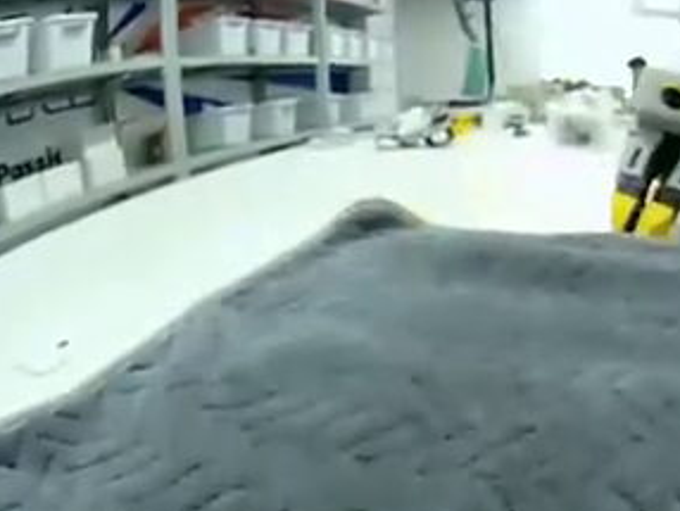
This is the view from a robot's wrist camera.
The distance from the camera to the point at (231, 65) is 2.93 meters.
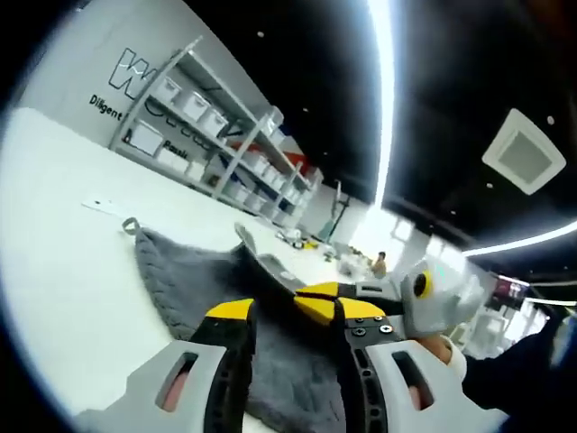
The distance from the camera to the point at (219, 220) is 0.63 meters.
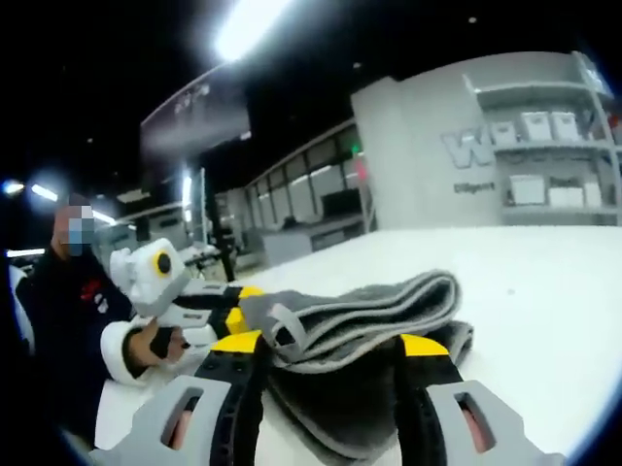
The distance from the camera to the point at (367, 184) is 2.67 meters.
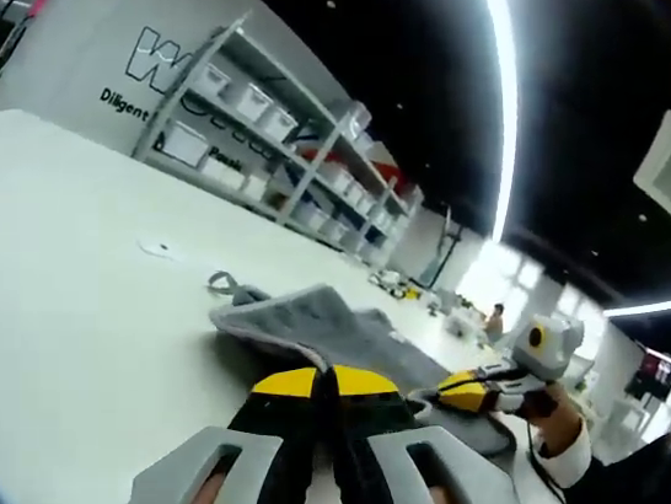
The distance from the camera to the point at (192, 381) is 0.12 meters.
